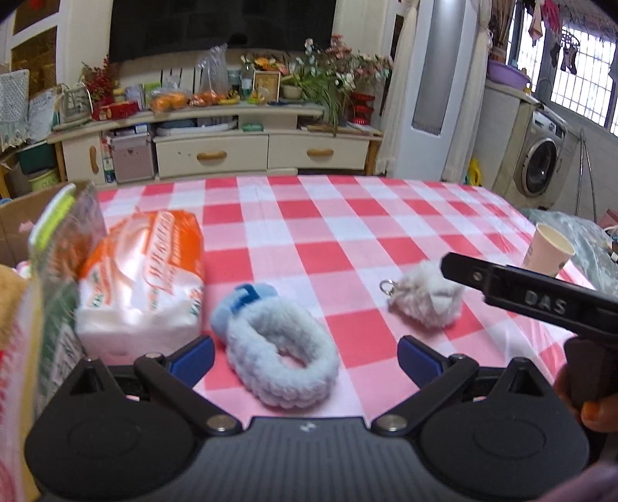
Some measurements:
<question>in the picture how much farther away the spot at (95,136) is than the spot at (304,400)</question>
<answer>78 cm.</answer>
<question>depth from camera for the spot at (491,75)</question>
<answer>124 cm.</answer>
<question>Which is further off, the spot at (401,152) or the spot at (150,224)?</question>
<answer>The spot at (401,152).</answer>
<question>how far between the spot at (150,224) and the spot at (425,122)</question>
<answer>148 cm.</answer>
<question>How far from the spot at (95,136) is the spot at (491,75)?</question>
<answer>223 cm.</answer>
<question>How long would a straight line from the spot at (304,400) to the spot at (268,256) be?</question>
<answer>18 cm.</answer>
